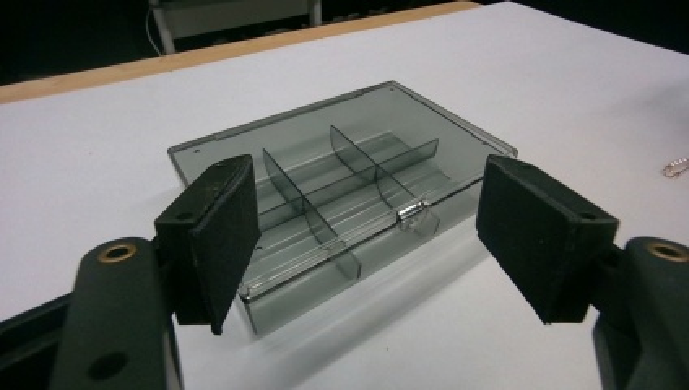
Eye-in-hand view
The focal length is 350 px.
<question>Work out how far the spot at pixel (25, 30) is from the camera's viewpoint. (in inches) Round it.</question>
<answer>~57 inches</answer>
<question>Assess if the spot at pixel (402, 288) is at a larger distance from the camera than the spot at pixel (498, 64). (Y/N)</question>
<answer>N</answer>
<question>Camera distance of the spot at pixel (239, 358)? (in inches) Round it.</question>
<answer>~7 inches</answer>
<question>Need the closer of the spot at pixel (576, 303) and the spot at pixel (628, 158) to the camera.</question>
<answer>the spot at pixel (576, 303)</answer>
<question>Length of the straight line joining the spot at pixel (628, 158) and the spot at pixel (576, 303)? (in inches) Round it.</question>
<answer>~12 inches</answer>
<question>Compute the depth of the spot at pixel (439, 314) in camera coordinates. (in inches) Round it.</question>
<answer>~8 inches</answer>
